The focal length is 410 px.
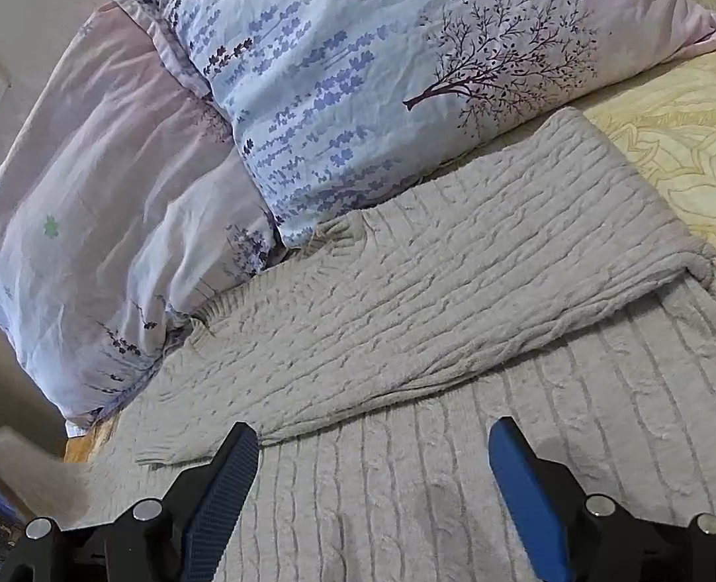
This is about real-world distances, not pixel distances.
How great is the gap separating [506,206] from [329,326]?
0.127 metres

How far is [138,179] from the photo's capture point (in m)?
0.336

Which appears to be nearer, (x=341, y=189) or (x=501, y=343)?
(x=501, y=343)

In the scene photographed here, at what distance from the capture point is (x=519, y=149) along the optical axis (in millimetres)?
224

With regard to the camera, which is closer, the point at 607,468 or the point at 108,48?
the point at 607,468

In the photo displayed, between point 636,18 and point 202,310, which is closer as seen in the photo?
point 636,18

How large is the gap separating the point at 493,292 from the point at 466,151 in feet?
0.450

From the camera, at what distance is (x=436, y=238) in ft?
0.764

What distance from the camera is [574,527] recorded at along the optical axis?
6.2 cm

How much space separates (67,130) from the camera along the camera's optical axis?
1.010 feet

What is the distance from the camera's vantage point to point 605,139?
0.179 meters

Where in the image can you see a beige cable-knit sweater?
(442,486)

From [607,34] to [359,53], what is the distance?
0.166 meters

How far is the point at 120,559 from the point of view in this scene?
0.055 meters

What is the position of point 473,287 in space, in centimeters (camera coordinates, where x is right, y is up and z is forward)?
(5.5, 0.2, 19.0)

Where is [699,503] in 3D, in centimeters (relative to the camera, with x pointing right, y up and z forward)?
(9.5, -5.7, 7.2)

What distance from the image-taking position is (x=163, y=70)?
1.010ft

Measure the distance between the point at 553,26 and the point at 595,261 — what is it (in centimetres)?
16.4
